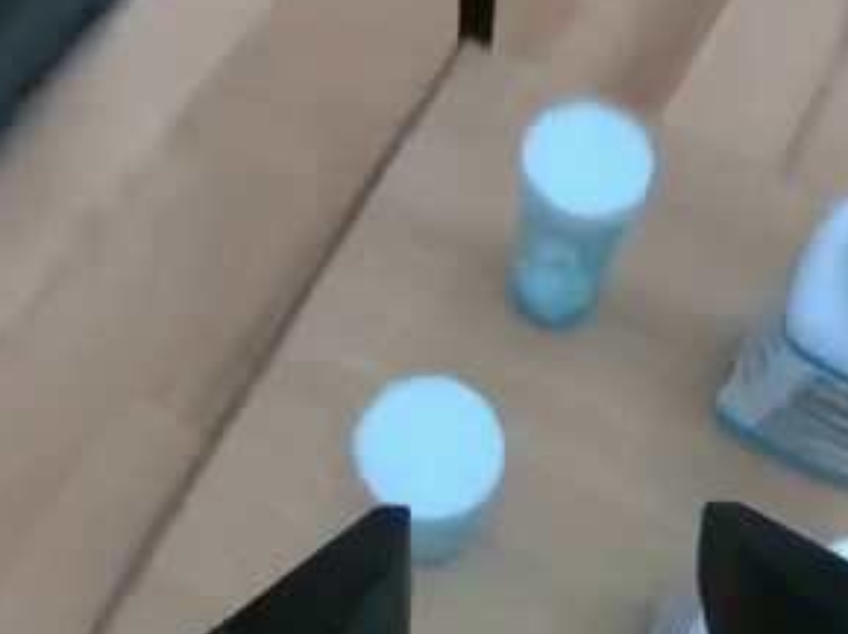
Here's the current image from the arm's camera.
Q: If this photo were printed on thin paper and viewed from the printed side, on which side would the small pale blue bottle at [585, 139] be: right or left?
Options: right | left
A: right
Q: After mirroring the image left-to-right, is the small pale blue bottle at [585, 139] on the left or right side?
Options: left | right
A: left
